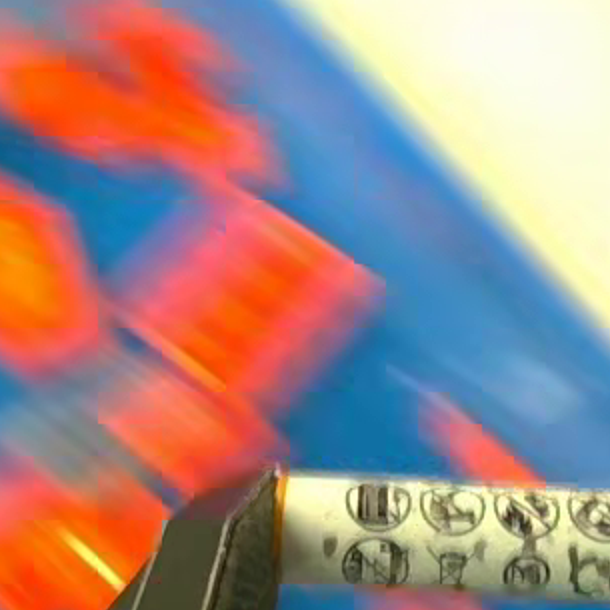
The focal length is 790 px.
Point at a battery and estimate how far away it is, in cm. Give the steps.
Pixel: (463, 539)
Opposite edges: (474, 591), (480, 484)
Apparent size = sqrt((480 - 474)^2 + (591 - 484)^2) = 107 px
Actual size ≈ 1.3 cm
Distance from the camera = focal length * actual size / apparent size = 790 * 1.3 / 107 = 9.6 cm
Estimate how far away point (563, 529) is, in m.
0.09
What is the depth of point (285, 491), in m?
0.10
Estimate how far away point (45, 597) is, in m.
0.16
